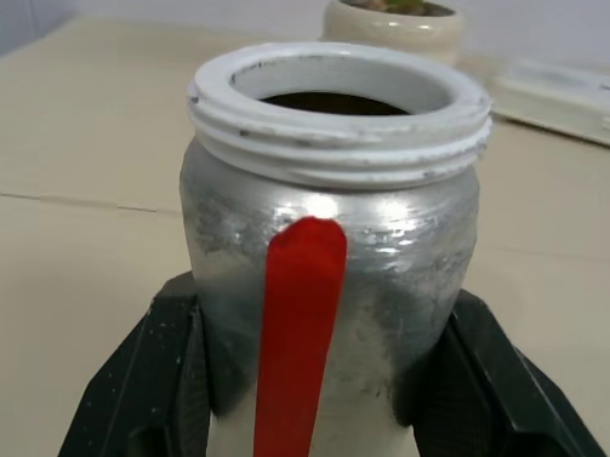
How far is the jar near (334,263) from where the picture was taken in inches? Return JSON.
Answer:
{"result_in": 2.3}
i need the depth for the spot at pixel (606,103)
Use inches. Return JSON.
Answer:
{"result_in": 14.6}
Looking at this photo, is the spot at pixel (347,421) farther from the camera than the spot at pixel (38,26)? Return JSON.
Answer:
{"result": false}
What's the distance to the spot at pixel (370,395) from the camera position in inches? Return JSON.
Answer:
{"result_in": 2.8}
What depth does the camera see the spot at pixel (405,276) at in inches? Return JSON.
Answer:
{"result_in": 2.5}
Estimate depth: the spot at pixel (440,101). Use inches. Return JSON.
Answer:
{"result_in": 2.9}
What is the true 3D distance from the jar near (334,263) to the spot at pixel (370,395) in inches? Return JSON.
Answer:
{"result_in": 1.0}
